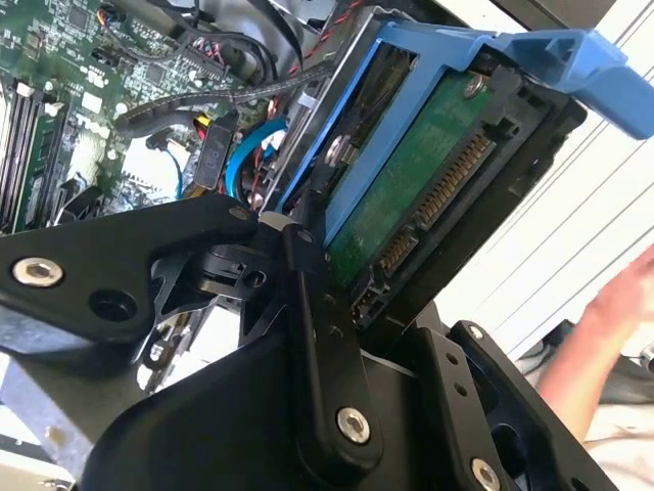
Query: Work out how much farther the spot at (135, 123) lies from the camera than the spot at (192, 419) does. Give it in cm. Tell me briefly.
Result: Estimated 11.0 centimeters.
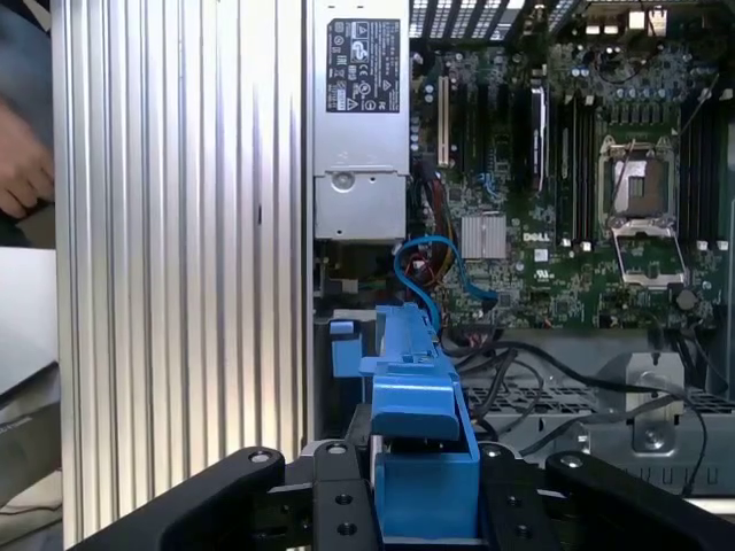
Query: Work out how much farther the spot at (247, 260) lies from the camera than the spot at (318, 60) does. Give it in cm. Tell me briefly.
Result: Estimated 17.3 centimeters.
